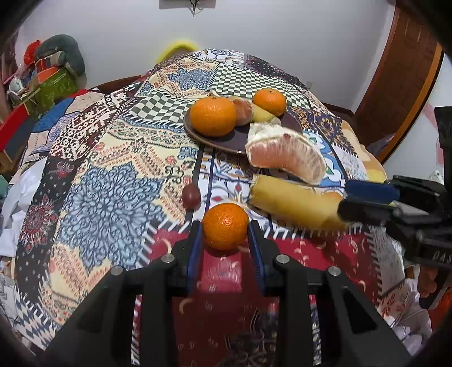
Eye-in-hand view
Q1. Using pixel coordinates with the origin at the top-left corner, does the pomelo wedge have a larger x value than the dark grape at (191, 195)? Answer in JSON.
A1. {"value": "yes"}

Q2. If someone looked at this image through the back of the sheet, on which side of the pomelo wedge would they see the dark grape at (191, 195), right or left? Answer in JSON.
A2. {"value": "right"}

